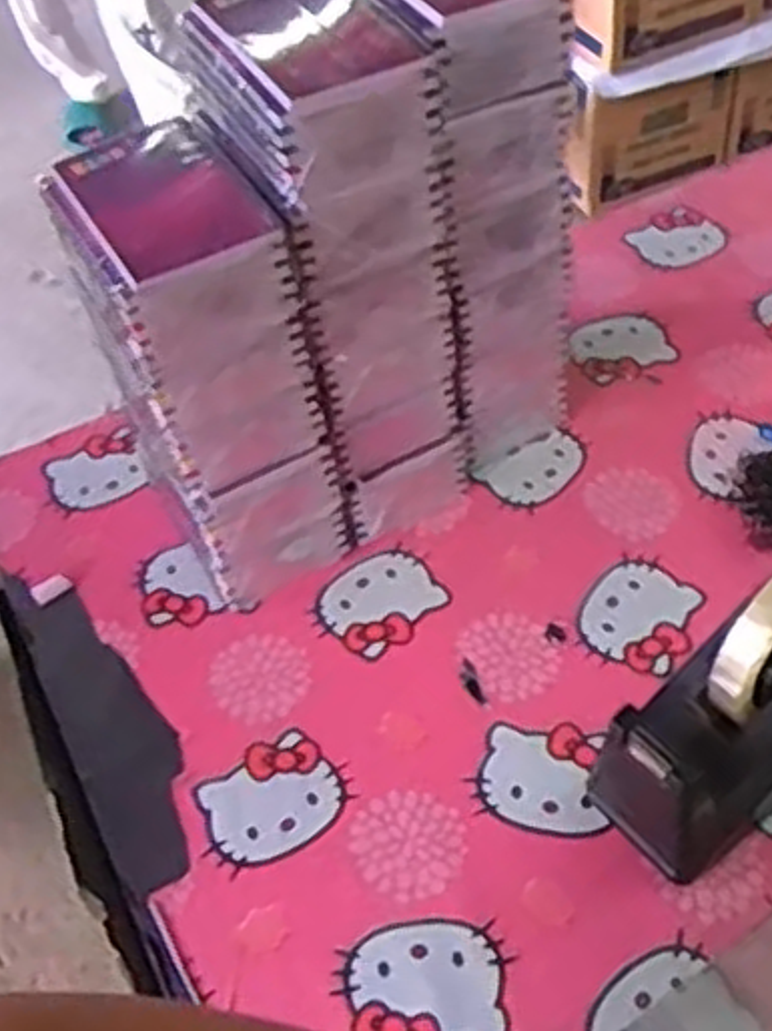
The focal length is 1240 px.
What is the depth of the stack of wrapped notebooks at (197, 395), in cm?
75.7
